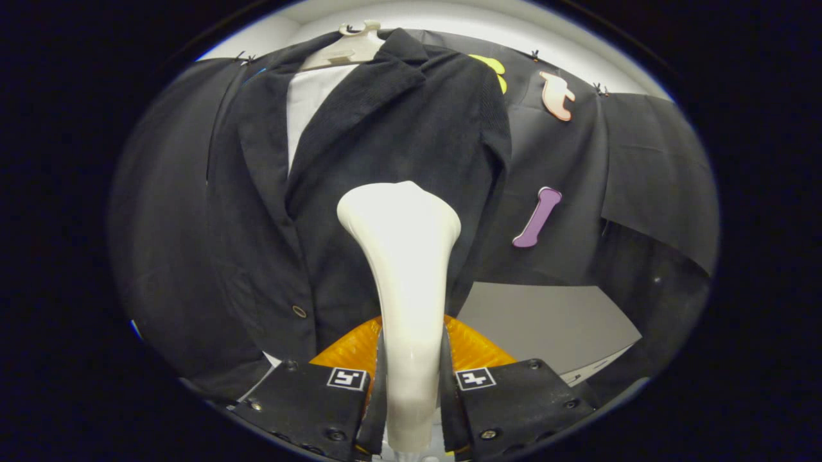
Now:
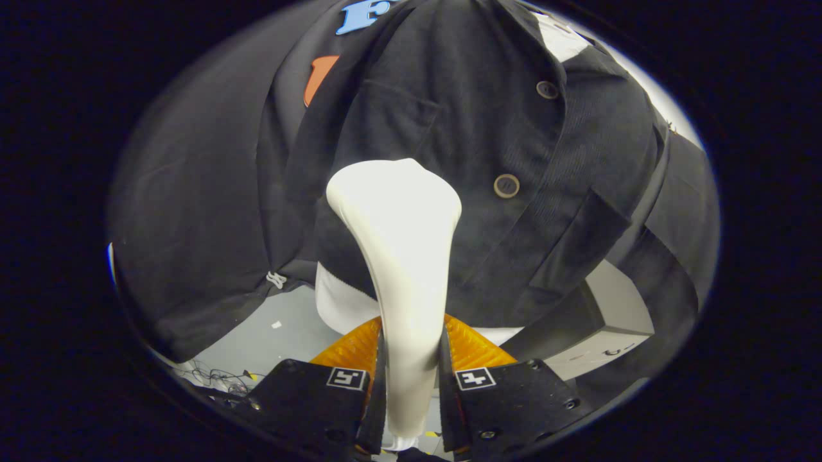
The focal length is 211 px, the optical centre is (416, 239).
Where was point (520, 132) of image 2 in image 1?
[284, 273]
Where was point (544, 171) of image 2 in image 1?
[314, 292]
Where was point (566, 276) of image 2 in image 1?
hidden
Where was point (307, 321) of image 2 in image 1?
hidden
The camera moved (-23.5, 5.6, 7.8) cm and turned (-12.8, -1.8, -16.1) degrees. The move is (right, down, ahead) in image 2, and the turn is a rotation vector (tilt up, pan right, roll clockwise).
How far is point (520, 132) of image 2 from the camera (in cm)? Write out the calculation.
In image 1: (284, 273)
Lens distortion: too large to triangulate
Depth ~ 13.8 cm
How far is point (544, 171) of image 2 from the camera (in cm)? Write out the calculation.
In image 1: (314, 292)
Lens distortion: too large to triangulate
Depth ~ 15.4 cm
